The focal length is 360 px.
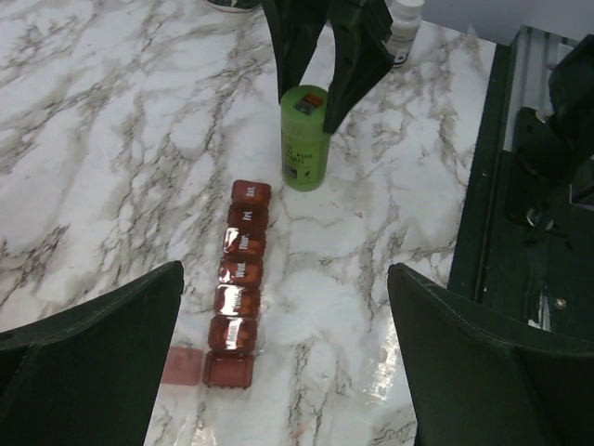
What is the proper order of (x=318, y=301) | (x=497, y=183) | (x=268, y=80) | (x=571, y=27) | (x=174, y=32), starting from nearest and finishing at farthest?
(x=318, y=301)
(x=497, y=183)
(x=268, y=80)
(x=174, y=32)
(x=571, y=27)

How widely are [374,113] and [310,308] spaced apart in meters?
0.281

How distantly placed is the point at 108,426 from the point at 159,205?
318mm

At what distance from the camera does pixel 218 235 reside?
0.374 metres

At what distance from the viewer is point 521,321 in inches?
14.05

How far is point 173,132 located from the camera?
0.437m

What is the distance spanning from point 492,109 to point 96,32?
1.889 ft

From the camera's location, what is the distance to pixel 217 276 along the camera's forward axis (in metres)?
0.352

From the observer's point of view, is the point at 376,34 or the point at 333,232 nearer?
the point at 376,34

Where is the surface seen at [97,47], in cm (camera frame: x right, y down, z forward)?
(-28.0, -24.9, 49.9)

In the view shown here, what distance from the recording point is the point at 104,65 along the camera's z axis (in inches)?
19.04

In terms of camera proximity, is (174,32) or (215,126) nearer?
(215,126)

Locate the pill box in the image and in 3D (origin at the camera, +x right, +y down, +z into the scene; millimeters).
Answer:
(238, 269), at (-55, 39, 332)

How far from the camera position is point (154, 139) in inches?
16.87

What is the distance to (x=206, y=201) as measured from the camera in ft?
1.289

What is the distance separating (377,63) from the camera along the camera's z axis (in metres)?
0.297

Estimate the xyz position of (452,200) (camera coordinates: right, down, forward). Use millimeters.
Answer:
(179, -32, 423)

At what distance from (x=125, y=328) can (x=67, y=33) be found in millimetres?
577
